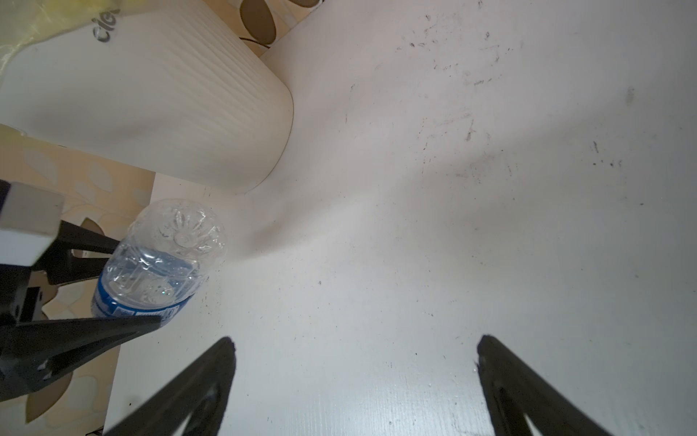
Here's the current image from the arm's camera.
camera to the surface at x=376, y=412 distance pls
A rough figure will do.
=> 24cm.
please estimate depth for the surface at x=591, y=320
A rough figure will do.
=> 17cm.
depth check: the surface at x=640, y=236 vs the surface at x=295, y=37, which is farther
=> The surface at x=295, y=37.
What's the distance to the surface at x=444, y=410 from the camera position? A rough figure will do.
=> 21cm.
what depth is the surface at x=500, y=239 at
A rough figure will do.
=> 22cm.
Let me know the depth of the surface at x=630, y=65. A rough figure will do.
=> 20cm.
